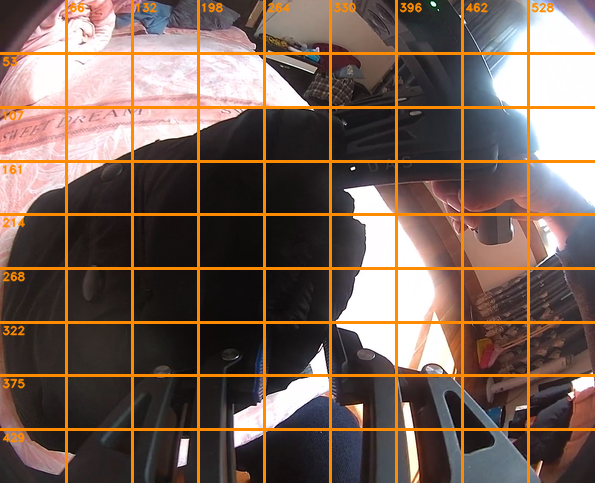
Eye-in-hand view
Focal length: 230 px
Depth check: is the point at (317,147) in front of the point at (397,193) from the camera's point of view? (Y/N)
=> Y
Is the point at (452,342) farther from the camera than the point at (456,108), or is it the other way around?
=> the point at (452,342)
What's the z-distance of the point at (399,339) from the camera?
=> 13.3 inches
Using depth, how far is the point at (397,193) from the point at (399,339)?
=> 69.1 inches
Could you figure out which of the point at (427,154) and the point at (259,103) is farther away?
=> the point at (259,103)
